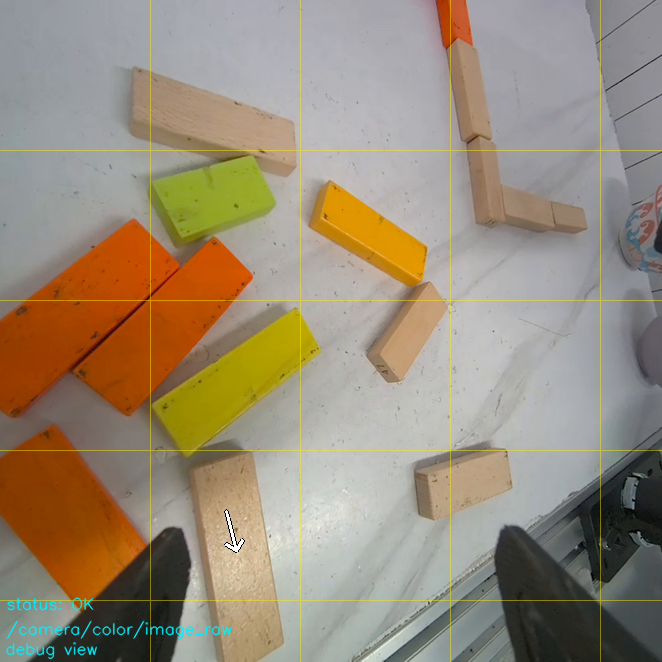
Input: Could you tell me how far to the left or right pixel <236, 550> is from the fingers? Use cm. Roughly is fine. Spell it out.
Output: five centimetres to the left
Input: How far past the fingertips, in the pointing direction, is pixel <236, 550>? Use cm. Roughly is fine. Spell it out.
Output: five centimetres
